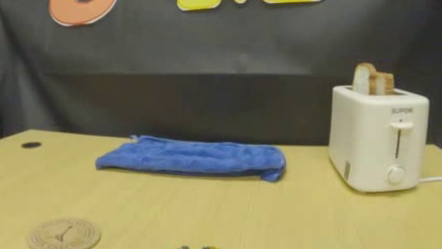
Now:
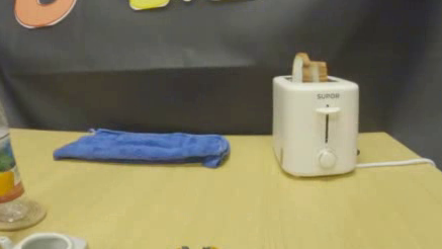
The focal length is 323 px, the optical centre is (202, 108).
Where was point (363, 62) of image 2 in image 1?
[420, 73]
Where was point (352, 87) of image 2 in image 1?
[423, 101]
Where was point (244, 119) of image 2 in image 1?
[299, 129]
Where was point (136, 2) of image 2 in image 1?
[184, 2]
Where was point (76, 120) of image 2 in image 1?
[116, 126]
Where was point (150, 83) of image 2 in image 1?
[199, 88]
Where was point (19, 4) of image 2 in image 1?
[54, 1]
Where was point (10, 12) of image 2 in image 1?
[44, 9]
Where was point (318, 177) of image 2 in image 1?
[384, 193]
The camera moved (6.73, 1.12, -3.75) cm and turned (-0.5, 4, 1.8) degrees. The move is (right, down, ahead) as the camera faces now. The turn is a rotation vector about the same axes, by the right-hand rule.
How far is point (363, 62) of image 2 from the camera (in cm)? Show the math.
Match in image 1: (420, 73)
Lens distortion: too large to triangulate
Estimated depth ≈ 62.6 cm
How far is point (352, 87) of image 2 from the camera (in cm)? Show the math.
Match in image 1: (423, 101)
Lens distortion: too large to triangulate
Estimated depth ≈ 45.1 cm
